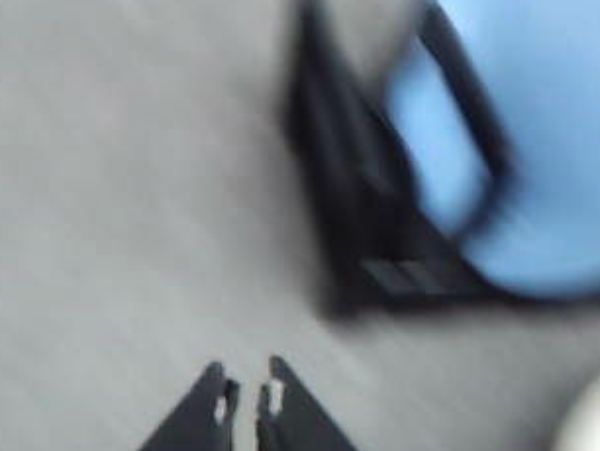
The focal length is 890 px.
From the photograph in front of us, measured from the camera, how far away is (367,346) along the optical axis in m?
0.349

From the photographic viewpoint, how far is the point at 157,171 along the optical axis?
0.403m

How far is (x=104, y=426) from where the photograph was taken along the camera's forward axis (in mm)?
309

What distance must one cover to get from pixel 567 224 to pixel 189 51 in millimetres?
223

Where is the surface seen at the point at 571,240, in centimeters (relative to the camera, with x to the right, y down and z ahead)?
(10.2, 0.5, 34.4)

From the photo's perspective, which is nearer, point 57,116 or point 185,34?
point 57,116

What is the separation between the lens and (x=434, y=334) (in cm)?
35.8

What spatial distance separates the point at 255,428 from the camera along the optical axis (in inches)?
4.49

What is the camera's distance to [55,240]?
367 mm

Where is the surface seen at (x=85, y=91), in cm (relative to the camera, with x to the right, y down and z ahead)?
(-10.8, -6.7, 43.8)

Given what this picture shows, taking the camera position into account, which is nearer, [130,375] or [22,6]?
[130,375]

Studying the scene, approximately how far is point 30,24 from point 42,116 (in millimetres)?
80

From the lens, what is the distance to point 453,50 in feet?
1.186

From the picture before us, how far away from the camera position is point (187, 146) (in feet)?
1.373

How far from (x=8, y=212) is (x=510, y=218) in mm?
207

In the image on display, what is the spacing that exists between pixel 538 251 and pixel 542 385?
0.165ft

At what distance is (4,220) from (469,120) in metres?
0.195

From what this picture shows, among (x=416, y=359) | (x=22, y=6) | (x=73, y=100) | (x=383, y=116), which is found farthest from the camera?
(x=22, y=6)

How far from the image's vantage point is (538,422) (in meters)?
0.336

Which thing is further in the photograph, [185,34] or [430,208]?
[185,34]

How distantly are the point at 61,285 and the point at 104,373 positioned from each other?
46 mm

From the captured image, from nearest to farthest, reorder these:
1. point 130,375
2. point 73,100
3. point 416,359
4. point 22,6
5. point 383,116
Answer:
1. point 130,375
2. point 416,359
3. point 383,116
4. point 73,100
5. point 22,6

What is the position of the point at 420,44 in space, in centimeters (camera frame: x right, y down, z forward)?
(5.6, -8.4, 41.3)
